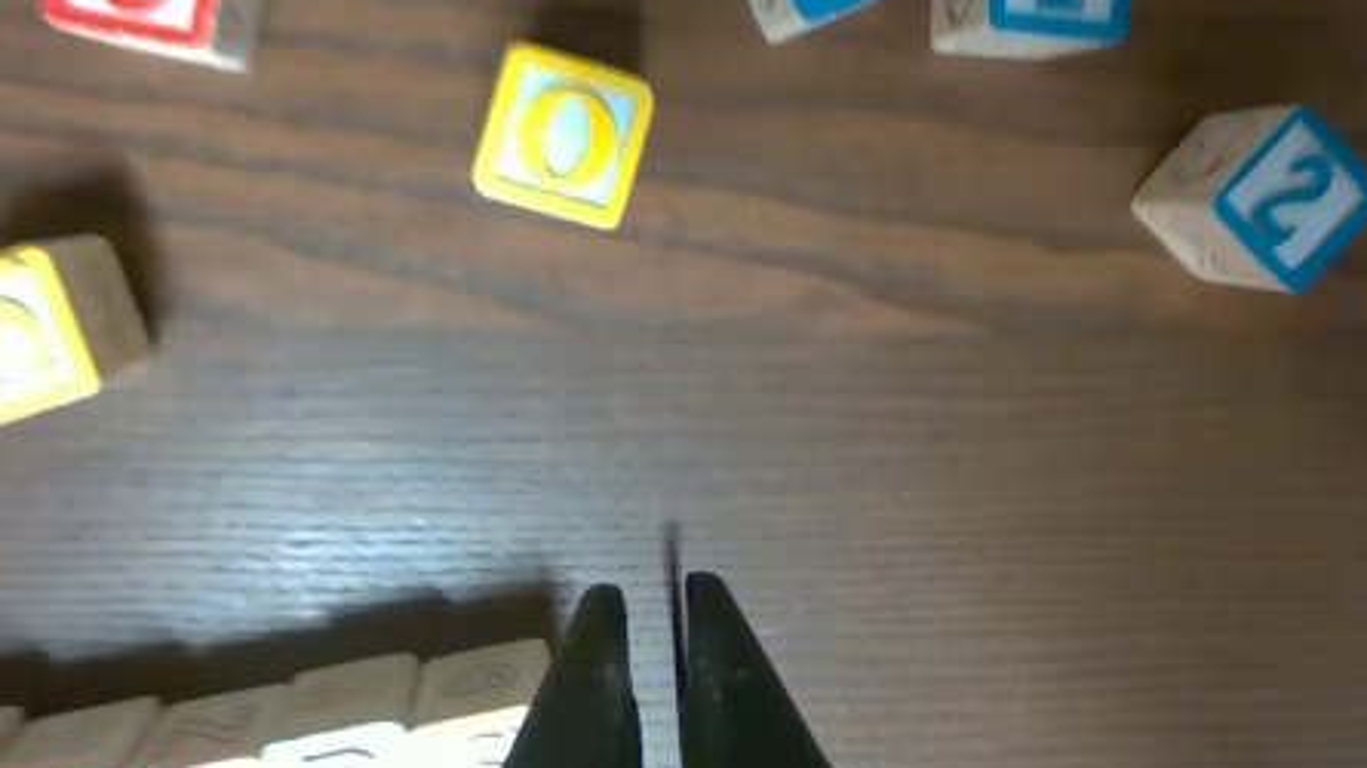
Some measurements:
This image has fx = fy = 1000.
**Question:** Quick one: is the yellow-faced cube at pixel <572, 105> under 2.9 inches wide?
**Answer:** yep

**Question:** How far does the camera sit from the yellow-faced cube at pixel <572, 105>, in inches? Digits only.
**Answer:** 8

